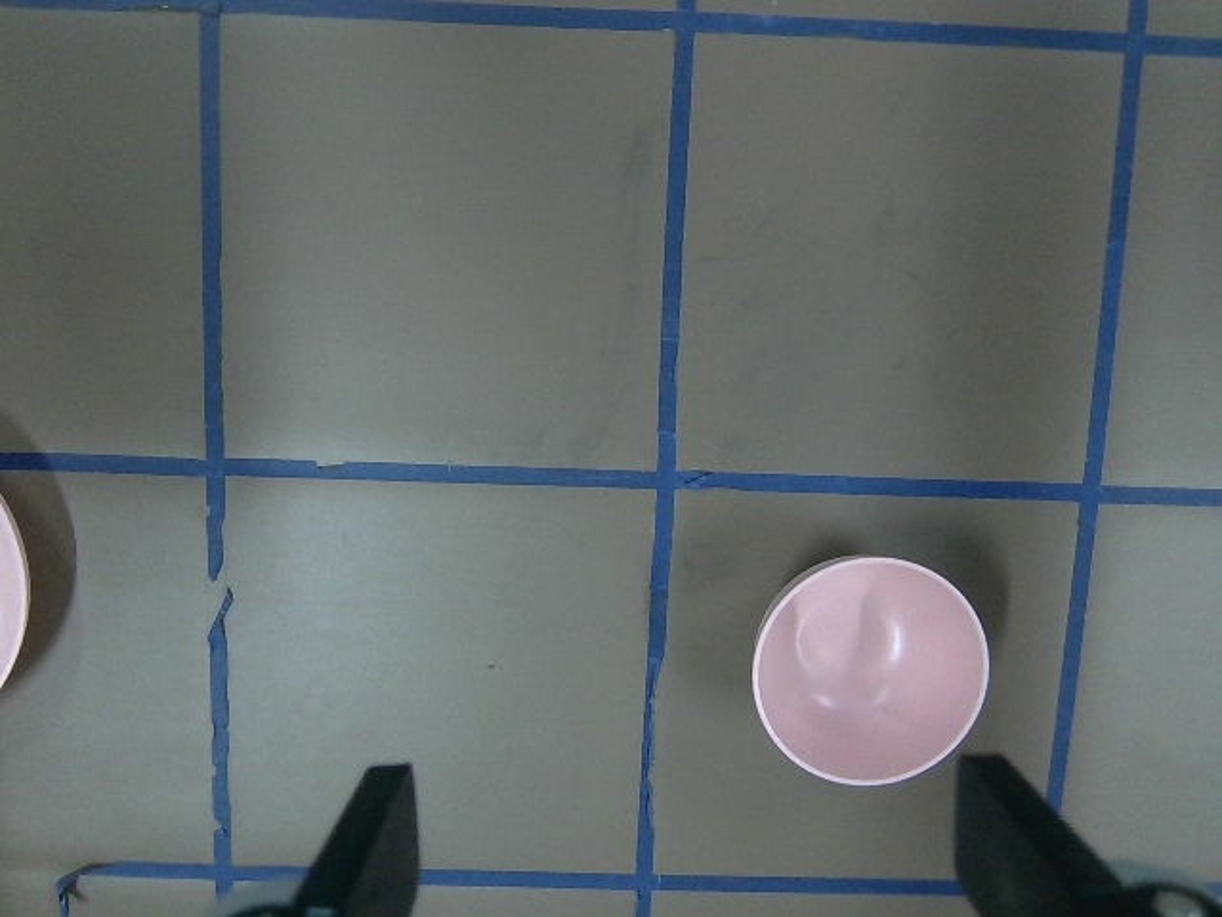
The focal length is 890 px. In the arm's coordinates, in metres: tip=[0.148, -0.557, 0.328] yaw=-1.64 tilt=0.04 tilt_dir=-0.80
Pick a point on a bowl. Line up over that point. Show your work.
Bowl: pixel (871, 650)
Where the gripper would land: (625, 525)
Gap right in the picture: about 0.135 m
Gap up in the picture: about -0.075 m
Picture right, in the arm's axes = (cos(yaw), sin(yaw)) = (cos(-1.64), sin(-1.64)) = (-0.069, -0.998)
Picture up, in the arm's axes = (-sin(yaw), cos(yaw)) = (0.998, -0.069)
Move = gap right * picture right + gap up * picture up = 0.135 * (-0.069, -0.998) + (-0.075) * (0.998, -0.069) = (-0.084, -0.130) m
Target = tip + move = (0.148, -0.557) + (-0.084, -0.130) = (0.064, -0.687) m
Length of the move = sqrt((-0.084)^2 + (-0.130)^2) = 0.155 m
Lined up before moving (within 0.02 m)? 0.155 >= 0.02, so no
